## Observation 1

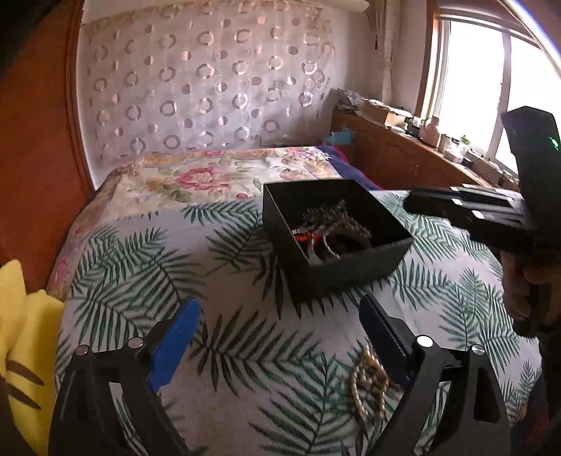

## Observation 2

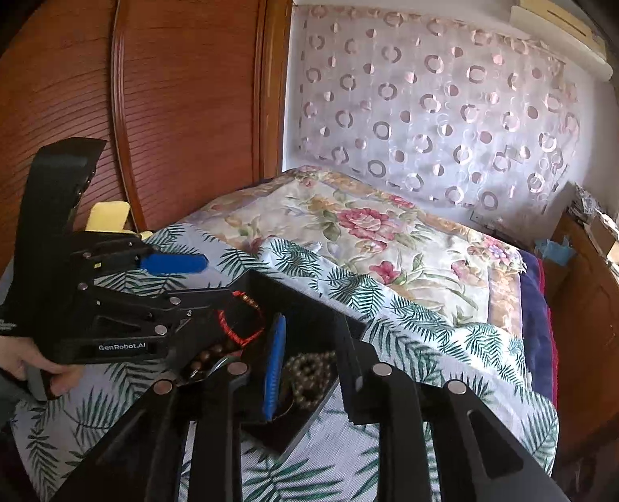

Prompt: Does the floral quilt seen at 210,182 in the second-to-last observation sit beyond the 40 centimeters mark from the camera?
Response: Yes.

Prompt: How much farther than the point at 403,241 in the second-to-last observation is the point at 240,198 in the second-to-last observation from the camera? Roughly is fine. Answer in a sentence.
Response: The camera's distance to the point at 240,198 in the second-to-last observation is greater than its distance to the point at 403,241 in the second-to-last observation by 64 centimeters.

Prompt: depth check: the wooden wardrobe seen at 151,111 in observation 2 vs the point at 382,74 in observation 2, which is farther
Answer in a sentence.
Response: Of the pair the wooden wardrobe seen at 151,111 in observation 2 and the point at 382,74 in observation 2, the one farther out is the point at 382,74 in observation 2.

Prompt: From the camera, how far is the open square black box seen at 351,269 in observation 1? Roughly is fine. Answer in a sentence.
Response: As far as I can tell, the open square black box seen at 351,269 in observation 1 is 18 centimeters from the camera.

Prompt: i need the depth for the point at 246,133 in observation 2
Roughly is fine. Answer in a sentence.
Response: Relative to the camera, the point at 246,133 in observation 2 sits at a depth of 111 centimeters.

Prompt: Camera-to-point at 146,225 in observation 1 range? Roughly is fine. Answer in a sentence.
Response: The point at 146,225 in observation 1 has a depth from the camera of 26 centimeters.

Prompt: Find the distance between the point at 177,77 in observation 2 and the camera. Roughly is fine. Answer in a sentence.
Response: The depth of the point at 177,77 in observation 2 is 66 centimeters.

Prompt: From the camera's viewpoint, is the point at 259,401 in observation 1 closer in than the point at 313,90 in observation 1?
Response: Yes.

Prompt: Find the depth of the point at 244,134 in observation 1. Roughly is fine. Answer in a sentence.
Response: The depth of the point at 244,134 in observation 1 is 184 centimeters.

